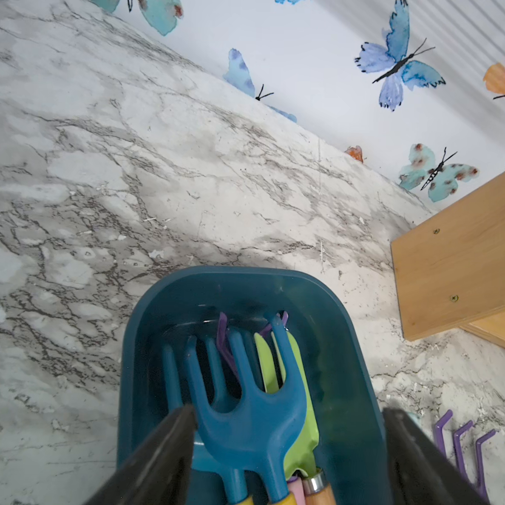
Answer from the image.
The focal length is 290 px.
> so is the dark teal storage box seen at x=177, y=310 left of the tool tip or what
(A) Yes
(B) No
(A)
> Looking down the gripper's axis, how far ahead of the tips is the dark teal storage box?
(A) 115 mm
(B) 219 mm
(A)
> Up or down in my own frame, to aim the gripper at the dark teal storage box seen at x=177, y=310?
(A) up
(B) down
(B)
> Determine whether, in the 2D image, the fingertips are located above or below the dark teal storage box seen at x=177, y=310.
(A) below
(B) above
(A)
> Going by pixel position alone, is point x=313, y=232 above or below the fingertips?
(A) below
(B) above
(B)
